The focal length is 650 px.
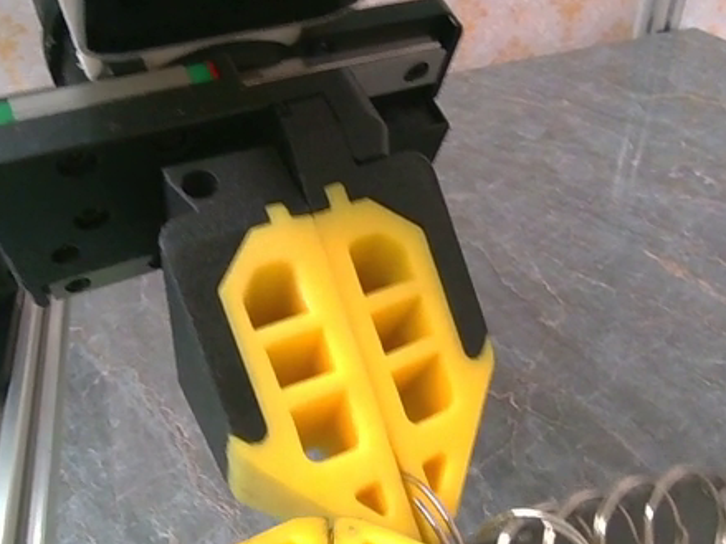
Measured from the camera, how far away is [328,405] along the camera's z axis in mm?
110

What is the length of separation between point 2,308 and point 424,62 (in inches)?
15.14

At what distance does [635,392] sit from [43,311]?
1.232ft

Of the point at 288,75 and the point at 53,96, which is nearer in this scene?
the point at 53,96

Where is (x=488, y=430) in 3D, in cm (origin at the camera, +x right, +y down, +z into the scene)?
(6.5, 8.2, 33.4)

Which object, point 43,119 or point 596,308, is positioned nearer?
point 43,119

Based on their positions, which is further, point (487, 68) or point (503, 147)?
point (487, 68)

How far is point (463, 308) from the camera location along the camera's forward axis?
11.8cm

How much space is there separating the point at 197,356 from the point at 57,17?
0.094 metres

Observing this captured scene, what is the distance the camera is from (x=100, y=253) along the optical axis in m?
0.131

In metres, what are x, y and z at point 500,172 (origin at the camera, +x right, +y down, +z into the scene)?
(0.113, -0.081, 0.545)

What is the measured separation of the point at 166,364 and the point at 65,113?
0.299 metres

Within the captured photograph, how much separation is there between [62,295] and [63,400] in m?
0.262

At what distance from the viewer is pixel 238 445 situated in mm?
100

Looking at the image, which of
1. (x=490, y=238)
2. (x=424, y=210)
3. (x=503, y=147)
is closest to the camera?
(x=424, y=210)

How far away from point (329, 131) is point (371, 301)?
0.031 m

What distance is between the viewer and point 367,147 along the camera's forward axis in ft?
0.388

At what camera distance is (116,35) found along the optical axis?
3.74 inches

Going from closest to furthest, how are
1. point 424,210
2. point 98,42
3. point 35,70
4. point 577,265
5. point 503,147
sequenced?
point 98,42 → point 424,210 → point 577,265 → point 503,147 → point 35,70

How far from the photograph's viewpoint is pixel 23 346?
404 mm

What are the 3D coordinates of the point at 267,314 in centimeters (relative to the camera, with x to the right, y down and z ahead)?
(-1.7, 0.8, 11.6)

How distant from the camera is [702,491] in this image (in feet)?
0.982

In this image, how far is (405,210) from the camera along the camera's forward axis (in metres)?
0.118
